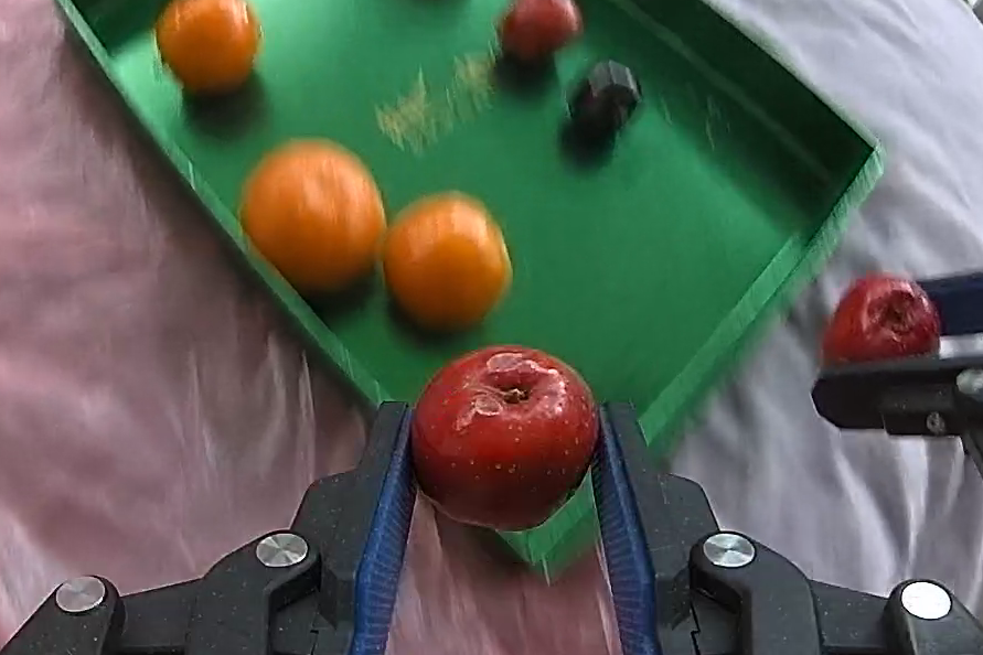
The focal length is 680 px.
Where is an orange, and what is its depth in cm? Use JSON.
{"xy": [308, 206], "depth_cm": 19.3}
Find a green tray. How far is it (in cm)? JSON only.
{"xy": [651, 256], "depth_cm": 24.6}
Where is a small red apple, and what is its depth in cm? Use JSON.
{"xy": [884, 317], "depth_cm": 15.0}
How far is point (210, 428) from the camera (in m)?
0.187
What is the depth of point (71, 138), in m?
0.222
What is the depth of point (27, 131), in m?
0.218
